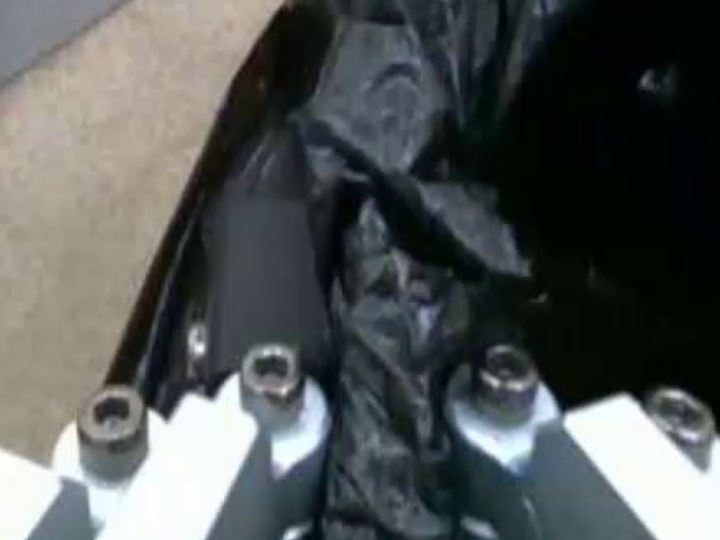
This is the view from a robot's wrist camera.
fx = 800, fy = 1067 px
**how far away is the spot at 5,264 from the camera in this shot
Use mm. Just the number.**
517

**In terms of distance from the camera, does the spot at 81,342 exceed the spot at 246,17? Yes or no?**
No.

**what depth is the spot at 64,360 at
Use mm. Just the number.**
501

**Find the distance between the spot at 81,342 and the spot at 13,385. Use mm. Just the number.**
46

**I need to know if the spot at 13,385 is closer than 960 mm to the camera. Yes or no?**
Yes.

**How far away does the spot at 43,262 sit from the point where this was shot in mm? Just the number.**
525

